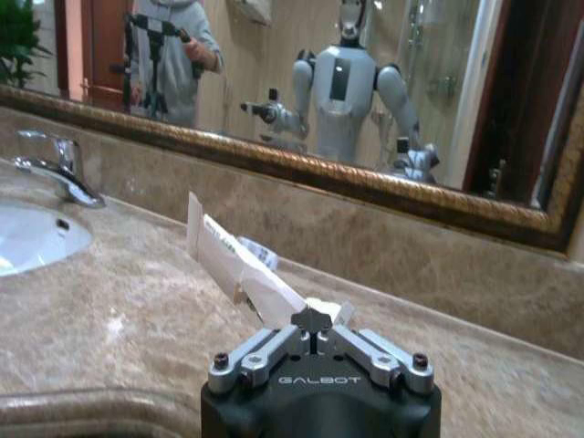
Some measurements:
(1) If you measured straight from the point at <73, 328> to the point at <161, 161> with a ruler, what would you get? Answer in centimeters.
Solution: 42.3 cm.
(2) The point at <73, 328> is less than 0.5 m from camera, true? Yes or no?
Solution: Yes.
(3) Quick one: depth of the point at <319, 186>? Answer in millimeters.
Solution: 614 mm.
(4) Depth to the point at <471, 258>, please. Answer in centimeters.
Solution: 54.0 cm.
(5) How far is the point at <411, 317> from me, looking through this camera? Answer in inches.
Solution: 21.2 in.
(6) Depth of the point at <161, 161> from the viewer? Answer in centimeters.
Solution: 73.7 cm.
